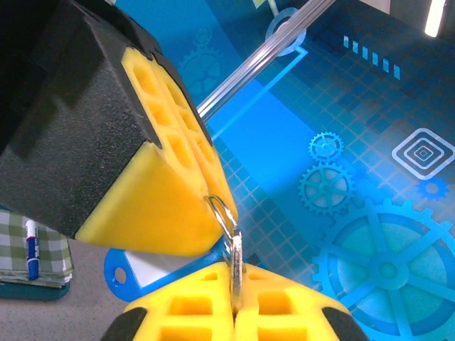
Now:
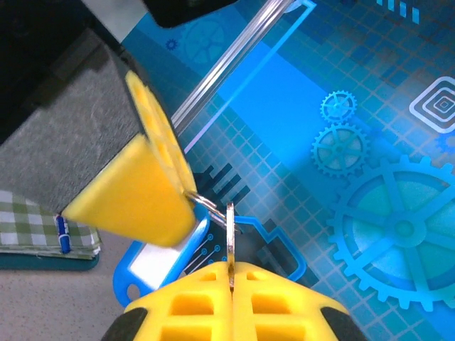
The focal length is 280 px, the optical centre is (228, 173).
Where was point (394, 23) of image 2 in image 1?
[378, 76]
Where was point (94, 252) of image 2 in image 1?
[65, 280]
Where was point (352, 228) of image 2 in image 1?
[336, 267]
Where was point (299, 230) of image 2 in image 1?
[284, 266]
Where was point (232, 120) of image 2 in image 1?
[221, 151]
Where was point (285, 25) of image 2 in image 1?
[278, 67]
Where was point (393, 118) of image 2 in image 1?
[377, 162]
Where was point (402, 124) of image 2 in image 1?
[386, 168]
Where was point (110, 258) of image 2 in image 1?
[81, 288]
